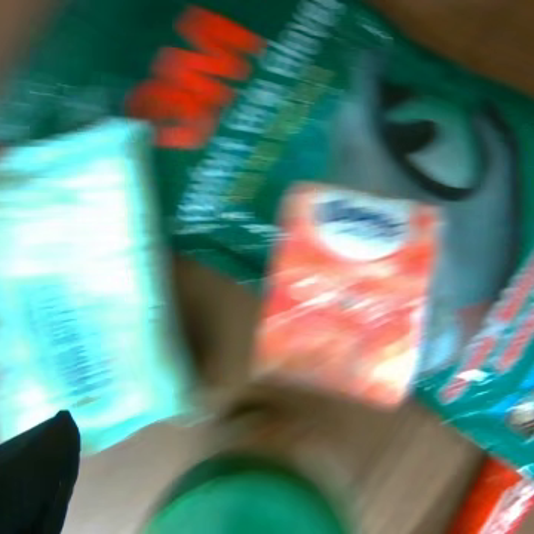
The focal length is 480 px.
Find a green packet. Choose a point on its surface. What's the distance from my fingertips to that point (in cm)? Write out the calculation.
Where the fingertips would meet: at (309, 442), depth ≈ 9.5 cm
Green packet: at (52, 251), depth ≈ 18.4 cm
Ahead = object depth − fingertip depth = 18.4 − 9.5 = 8.9 cm
Right of the fingertips ≈ -9.9 cm
Down from the fingertips ≈ -4.0 cm
Total distance = √(ahead² + right² + down²) = √(8.9² + (-9.9)² + (-4.0)²) = 13.9 cm
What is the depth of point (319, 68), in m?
0.20
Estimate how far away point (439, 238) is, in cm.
18.7
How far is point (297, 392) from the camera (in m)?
0.21
